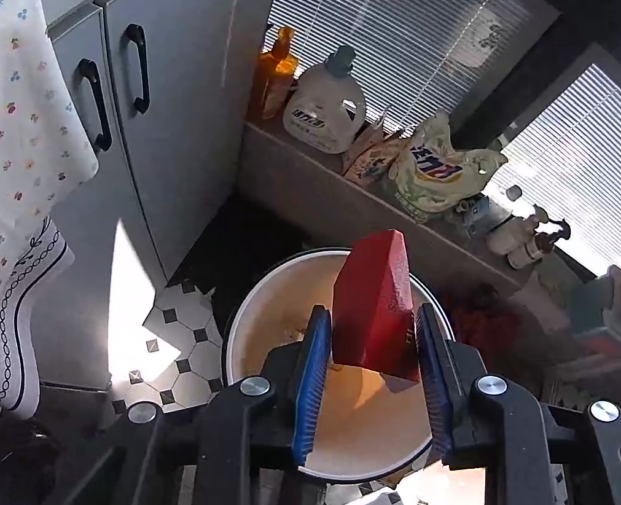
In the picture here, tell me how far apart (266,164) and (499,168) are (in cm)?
54.4

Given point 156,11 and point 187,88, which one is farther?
point 187,88

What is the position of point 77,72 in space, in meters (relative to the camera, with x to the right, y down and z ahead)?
(-0.214, -0.149, 0.259)

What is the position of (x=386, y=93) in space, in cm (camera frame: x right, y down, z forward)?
(15.5, -34.0, 74.4)

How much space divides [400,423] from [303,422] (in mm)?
386

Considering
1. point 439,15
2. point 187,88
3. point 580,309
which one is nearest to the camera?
point 187,88

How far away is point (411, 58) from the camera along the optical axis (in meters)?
0.65

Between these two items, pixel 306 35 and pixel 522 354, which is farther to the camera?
pixel 522 354

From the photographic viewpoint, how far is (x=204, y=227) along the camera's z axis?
0.99m

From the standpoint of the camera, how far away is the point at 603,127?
1.762 feet

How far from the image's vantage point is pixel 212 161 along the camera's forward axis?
761 mm

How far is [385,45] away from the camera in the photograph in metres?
0.65

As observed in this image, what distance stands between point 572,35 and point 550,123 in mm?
200

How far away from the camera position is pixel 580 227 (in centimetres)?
76.0

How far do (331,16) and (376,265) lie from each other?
0.71 meters

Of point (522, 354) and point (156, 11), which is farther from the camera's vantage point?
point (522, 354)

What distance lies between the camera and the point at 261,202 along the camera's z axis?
1.08 metres

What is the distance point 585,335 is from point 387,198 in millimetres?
645

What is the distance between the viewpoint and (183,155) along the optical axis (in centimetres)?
60.3

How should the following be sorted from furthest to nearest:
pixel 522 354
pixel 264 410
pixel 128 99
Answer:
pixel 522 354 > pixel 128 99 > pixel 264 410

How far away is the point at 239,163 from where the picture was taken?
962 mm

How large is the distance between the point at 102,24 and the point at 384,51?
0.57 m

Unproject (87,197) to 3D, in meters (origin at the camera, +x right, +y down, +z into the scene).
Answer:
(-0.271, -0.058, 0.394)
